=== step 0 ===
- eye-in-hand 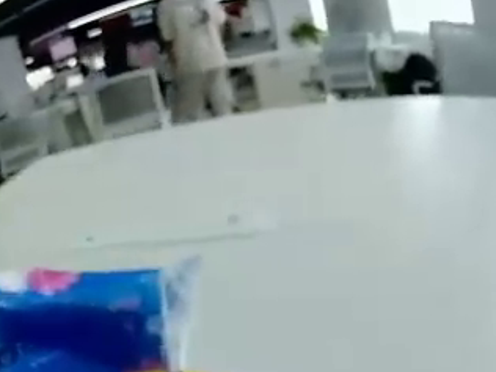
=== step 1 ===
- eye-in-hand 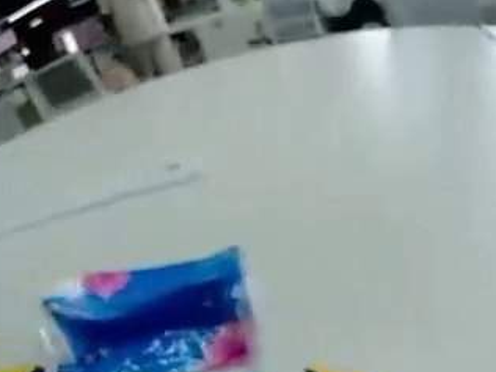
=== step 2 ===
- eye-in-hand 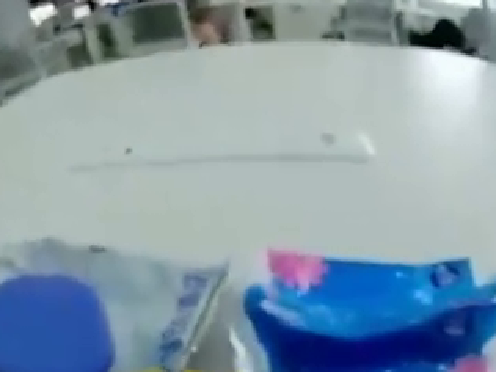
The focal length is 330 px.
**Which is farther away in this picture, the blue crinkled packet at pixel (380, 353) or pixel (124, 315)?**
pixel (124, 315)

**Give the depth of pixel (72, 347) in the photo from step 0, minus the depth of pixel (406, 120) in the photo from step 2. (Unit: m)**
-0.234 metres

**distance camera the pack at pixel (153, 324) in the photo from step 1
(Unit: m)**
0.178 metres

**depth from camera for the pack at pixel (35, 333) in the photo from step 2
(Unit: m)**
0.135 metres

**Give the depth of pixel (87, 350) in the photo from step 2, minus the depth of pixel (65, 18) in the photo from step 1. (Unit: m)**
-2.402 metres

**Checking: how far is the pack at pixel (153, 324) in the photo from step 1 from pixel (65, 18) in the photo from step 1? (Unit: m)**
3.317 metres

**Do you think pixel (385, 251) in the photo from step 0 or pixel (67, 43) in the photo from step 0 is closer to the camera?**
pixel (385, 251) in the photo from step 0

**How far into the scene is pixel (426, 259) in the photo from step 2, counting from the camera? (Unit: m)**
0.188 metres

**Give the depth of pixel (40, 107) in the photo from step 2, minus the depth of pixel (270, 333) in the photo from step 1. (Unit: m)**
0.390 metres

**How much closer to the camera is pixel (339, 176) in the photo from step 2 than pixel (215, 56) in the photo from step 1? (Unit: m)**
2.548 metres

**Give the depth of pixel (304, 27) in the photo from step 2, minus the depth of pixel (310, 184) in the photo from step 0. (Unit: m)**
2.197 metres

